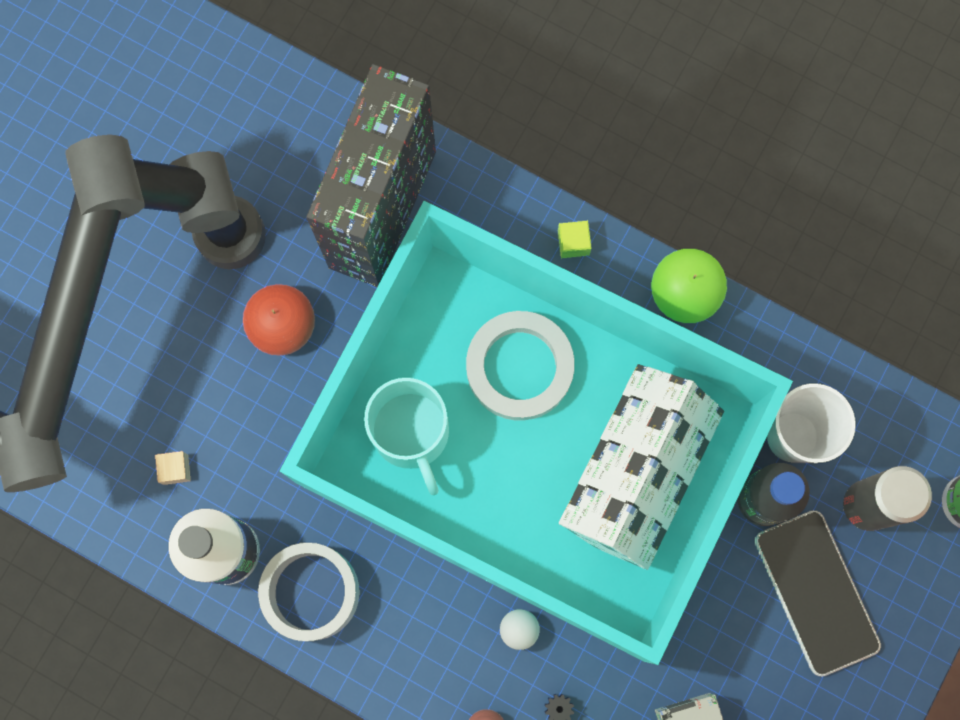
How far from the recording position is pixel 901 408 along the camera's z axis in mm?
1512

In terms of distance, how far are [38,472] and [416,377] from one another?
409 mm

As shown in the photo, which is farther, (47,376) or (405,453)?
(405,453)

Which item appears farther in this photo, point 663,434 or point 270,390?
point 270,390

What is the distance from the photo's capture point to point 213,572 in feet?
4.456

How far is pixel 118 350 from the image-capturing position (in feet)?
5.007

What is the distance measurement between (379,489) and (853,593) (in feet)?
1.622

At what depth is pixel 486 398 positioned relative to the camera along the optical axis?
1488mm

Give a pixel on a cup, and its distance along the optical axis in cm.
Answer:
(812, 425), 150.5 cm

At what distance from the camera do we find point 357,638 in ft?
4.827

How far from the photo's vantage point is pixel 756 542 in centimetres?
148.0

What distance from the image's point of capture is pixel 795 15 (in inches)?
92.95

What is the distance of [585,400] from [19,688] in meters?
1.132

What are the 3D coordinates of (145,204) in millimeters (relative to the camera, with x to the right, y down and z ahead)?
(-303, -141, 1314)

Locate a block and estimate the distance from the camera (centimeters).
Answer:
(173,468), 147.5 centimeters

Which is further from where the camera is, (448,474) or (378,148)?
(448,474)

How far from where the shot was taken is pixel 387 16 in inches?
93.04

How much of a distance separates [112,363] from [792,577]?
739 mm

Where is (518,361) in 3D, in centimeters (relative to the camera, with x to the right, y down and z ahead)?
(4.0, 0.2, 151.9)
